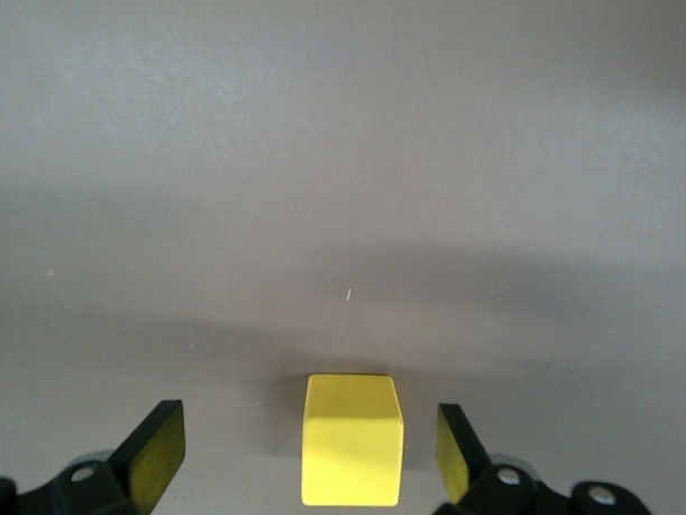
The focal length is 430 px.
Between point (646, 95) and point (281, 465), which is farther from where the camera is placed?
point (281, 465)

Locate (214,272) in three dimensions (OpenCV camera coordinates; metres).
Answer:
(-0.074, 0.009, 0.248)

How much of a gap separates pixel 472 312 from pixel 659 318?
108 mm

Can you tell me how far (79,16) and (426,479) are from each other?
0.331 metres

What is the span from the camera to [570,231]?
239mm

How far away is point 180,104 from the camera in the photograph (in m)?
0.231

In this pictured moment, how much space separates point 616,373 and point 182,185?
275 millimetres

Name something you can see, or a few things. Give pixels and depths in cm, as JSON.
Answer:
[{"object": "yellow block", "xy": [350, 440], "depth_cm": 21.0}]

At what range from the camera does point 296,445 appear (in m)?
0.268

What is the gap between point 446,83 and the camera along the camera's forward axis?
0.740 ft

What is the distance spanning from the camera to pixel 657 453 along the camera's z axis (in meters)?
0.263

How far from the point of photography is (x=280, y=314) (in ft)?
0.826

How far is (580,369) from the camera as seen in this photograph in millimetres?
254

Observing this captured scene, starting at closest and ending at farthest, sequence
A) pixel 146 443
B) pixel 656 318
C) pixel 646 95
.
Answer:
1. pixel 146 443
2. pixel 646 95
3. pixel 656 318

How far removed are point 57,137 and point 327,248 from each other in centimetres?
16.1

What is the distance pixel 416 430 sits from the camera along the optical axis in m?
0.264

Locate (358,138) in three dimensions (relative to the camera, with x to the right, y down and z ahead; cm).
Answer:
(0.8, -6.4, 23.2)

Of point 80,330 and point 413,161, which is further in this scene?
point 80,330
